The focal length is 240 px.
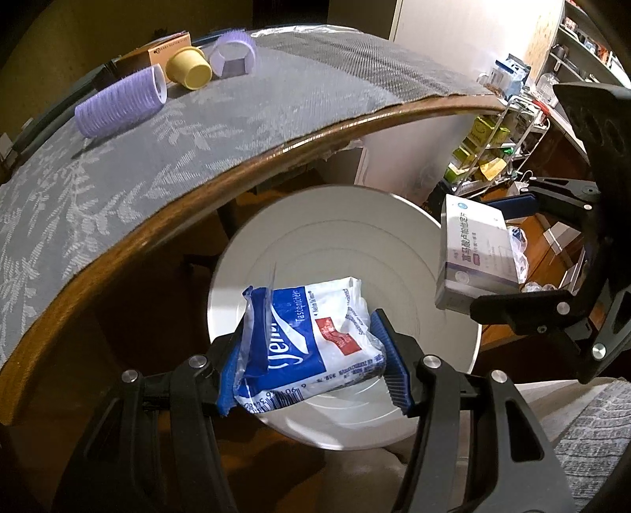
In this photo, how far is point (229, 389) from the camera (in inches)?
2.78

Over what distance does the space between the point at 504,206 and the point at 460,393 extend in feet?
0.500

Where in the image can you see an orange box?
(170, 49)

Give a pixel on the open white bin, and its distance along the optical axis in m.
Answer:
(316, 245), 0.319 m

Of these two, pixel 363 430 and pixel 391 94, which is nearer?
pixel 391 94

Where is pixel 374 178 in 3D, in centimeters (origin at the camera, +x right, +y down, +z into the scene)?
(18.9, -24.7, 70.7)

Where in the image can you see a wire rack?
[497,150]

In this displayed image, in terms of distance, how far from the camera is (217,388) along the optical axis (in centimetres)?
6.7

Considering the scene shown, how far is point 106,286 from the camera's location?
0.240 ft

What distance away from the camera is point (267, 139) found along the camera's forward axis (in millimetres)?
109

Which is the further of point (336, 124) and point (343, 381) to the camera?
point (336, 124)

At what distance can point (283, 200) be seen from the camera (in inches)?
10.08

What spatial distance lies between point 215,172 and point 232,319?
6.11 inches

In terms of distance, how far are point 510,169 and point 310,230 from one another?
167.3 centimetres

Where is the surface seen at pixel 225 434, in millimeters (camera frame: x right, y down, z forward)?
(-309, 618, 651)

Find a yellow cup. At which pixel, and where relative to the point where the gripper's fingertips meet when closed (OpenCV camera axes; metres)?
[189, 67], offset (-0.092, -0.178, -0.009)

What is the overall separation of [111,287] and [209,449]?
7.6 cm

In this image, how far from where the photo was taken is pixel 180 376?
0.213 ft

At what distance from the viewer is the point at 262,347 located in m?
0.086

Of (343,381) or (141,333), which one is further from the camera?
(141,333)

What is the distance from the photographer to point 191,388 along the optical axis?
6.1cm

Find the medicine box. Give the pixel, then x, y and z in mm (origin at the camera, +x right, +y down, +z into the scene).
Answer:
[473, 253], at (92, -3, 117)

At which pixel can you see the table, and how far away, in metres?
(245,170), 0.100 metres
